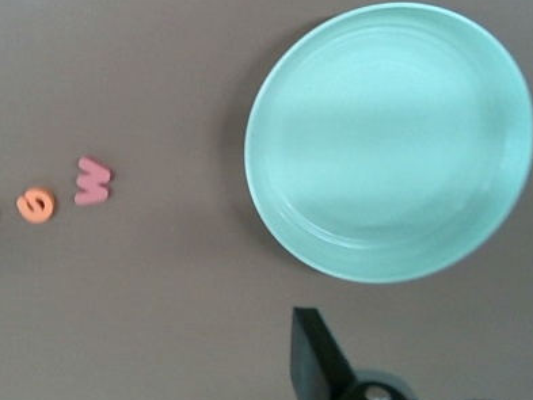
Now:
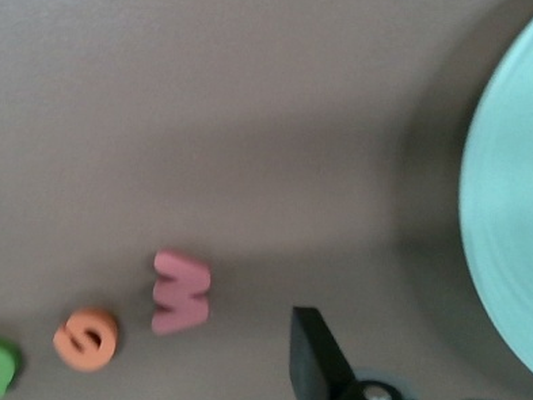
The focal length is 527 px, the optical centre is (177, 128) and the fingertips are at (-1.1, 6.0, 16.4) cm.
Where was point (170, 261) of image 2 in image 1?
[87, 163]
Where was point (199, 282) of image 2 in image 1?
[103, 177]
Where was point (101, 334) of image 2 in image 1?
[44, 201]
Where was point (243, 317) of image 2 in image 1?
[128, 200]
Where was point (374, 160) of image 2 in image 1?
[209, 125]
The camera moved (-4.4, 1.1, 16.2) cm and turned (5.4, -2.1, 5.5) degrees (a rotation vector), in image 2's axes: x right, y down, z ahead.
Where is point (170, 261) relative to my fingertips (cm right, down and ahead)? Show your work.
In image 1: (87, 163)
Lens distortion: small
Corrected for the turn = (87, 163) rotated by (-5.4, 2.1, -5.5) degrees = (112, 221)
Disparity in x = 112 − 170 = -58 px
Pixels from centre = 112 − 177 = -65 px
Depth = (focal length × move right − pixels from centre × move ahead) / disparity = (527 × (-4.4) − (-65) × 16.2) / (-58) = (-2318.8 − (-1053)) / (-58) = -1265.8 / (-58) = 21.8 cm
Right of the camera = (x − centre x) × depth / focal length = (170 − 177) × 21.8 / 527 = -0.3 cm
Down from the camera = (y − centre y) × depth / focal length = (261 − 128) × 21.8 / 527 = 5.5 cm
Offset = (right, down, depth) − fingertips = (-0.3, 5.5, 21.8) − (-1.1, 6.0, 16.4) = (0.8, -0.5, 5.4) cm
Between the fingers? no
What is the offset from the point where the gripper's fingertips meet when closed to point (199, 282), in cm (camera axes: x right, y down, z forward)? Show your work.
In image 1: (103, 177)
Lens distortion: small
Corrected for the turn = (103, 177) rotated by (-5.4, 2.1, -5.5) degrees = (129, 233)
Disparity in x = 129 − 199 = -70 px
Pixels from centre = 129 − 177 = -48 px
Depth = (focal length × move right − pixels from centre × move ahead) / disparity = (527 × (-4.4) − (-48) × 16.2) / (-70) = (-2318.8 − (-777.6)) / (-70) = -1541.2 / (-70) = 22.0 cm
Right of the camera = (x − centre x) × depth / focal length = (199 − 177) × 22.0 / 527 = 0.9 cm
Down from the camera = (y − centre y) × depth / focal length = (282 − 128) × 22.0 / 527 = 6.4 cm
Offset = (right, down, depth) − fingertips = (0.9, 6.4, 22.0) − (-1.1, 6.0, 16.4) = (2.0, 0.4, 5.6) cm
Between the fingers? no
